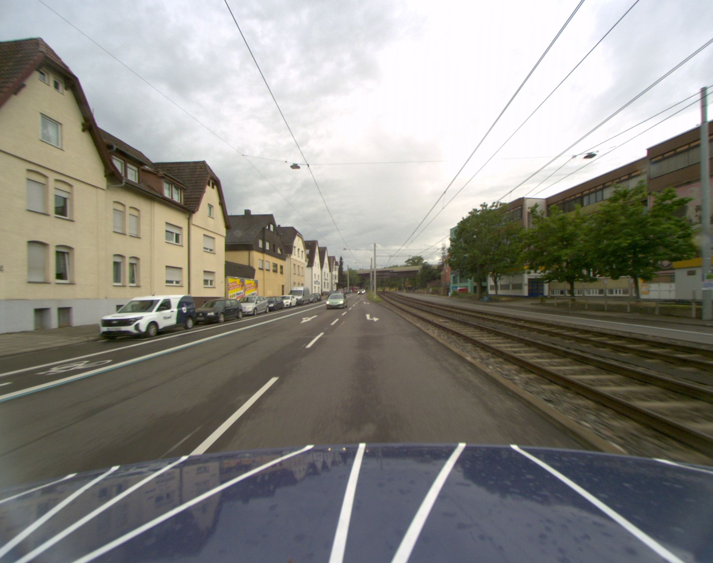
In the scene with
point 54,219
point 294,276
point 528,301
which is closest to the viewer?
point 54,219

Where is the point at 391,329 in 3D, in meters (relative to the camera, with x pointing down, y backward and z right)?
(2.38, -14.48, 1.77)

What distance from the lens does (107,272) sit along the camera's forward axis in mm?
17299

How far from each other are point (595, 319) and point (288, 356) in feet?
69.1

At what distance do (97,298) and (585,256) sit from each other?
3291 centimetres

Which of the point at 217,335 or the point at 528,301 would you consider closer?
the point at 217,335

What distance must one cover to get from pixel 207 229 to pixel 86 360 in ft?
65.3

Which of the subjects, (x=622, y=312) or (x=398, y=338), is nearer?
(x=398, y=338)

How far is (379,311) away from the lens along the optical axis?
26914 millimetres

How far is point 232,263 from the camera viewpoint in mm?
31597

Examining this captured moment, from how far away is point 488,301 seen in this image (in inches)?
1683

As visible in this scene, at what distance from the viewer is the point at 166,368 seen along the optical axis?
736cm

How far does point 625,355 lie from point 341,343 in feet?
27.3

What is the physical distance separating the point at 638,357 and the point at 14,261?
2287 centimetres

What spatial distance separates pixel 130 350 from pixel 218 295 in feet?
61.9

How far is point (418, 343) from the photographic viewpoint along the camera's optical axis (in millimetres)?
10162

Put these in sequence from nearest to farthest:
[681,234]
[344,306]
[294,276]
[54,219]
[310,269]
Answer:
[54,219]
[681,234]
[344,306]
[294,276]
[310,269]

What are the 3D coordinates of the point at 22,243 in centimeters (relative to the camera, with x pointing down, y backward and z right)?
(-159, -1314, -1431)

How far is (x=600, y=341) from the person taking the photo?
9.64 m

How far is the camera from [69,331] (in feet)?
47.2

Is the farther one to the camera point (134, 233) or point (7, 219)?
point (134, 233)

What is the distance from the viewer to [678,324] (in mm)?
15524

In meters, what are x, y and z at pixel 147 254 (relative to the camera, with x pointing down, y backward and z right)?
(-1.76, -20.20, -13.91)
